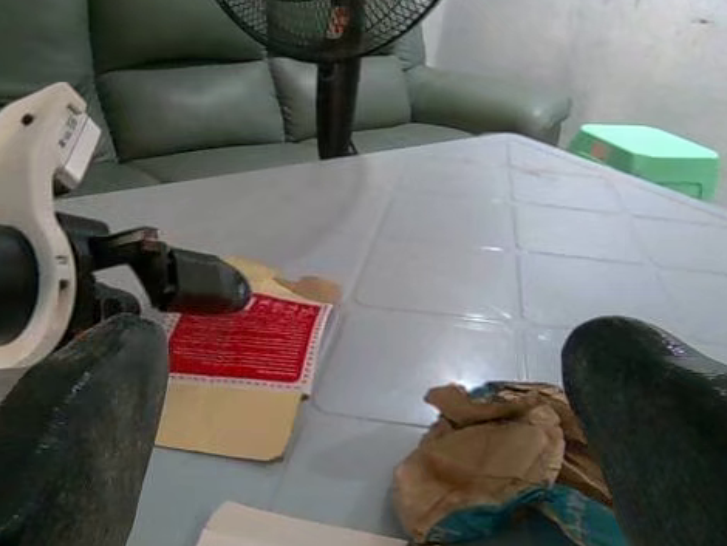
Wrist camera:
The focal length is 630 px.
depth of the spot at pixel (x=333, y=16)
0.843 meters
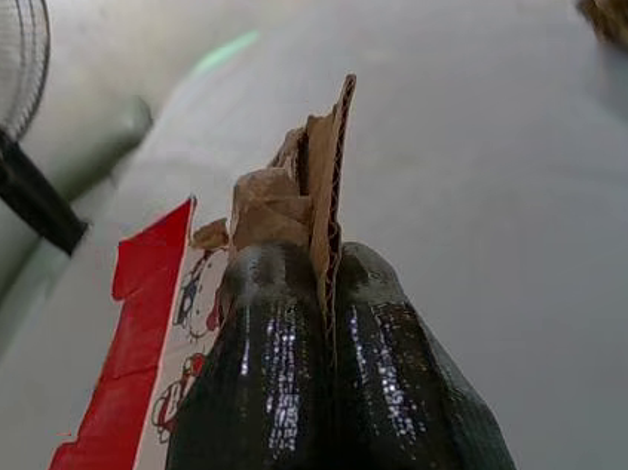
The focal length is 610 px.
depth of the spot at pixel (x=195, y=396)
0.066 meters
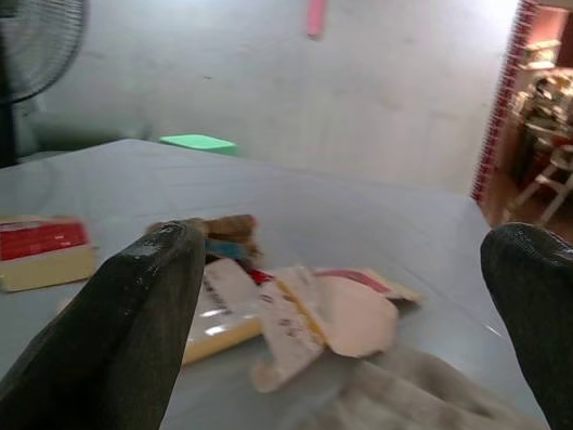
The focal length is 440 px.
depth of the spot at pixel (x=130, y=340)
0.064 meters
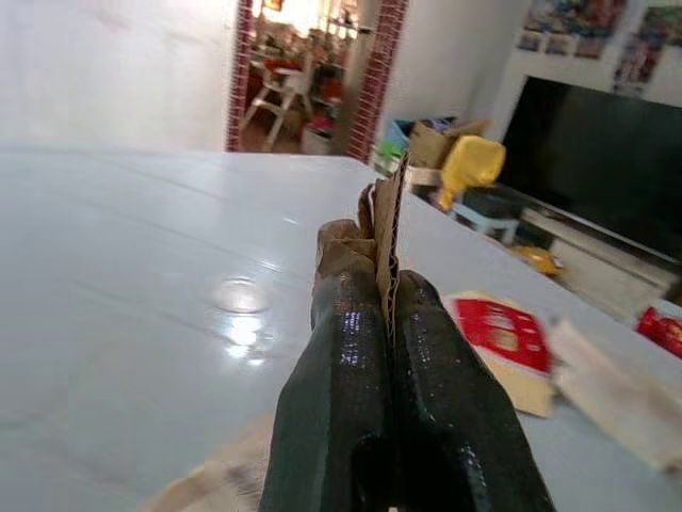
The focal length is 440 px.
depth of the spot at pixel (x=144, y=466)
0.216 meters
